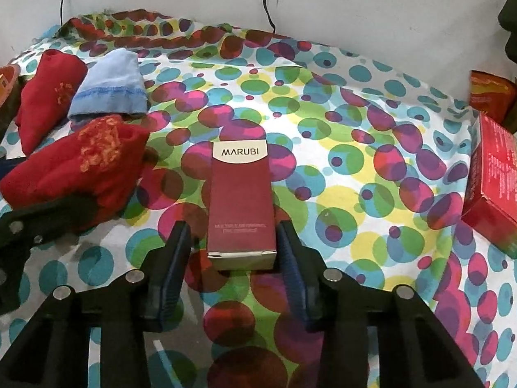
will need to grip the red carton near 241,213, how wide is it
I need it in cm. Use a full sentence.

The real width of the red carton near 241,213 is roughly 2.7 centimeters.

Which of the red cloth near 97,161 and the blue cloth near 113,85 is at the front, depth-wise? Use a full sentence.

Between the red cloth near 97,161 and the blue cloth near 113,85, the one more in the foreground is the red cloth.

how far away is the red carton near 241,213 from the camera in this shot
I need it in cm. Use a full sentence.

Looking through the camera, the red carton near 241,213 is about 10.6 centimeters away.

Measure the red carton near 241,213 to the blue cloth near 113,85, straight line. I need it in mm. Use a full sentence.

The straight-line distance between the red carton near 241,213 and the blue cloth near 113,85 is 148 millimeters.

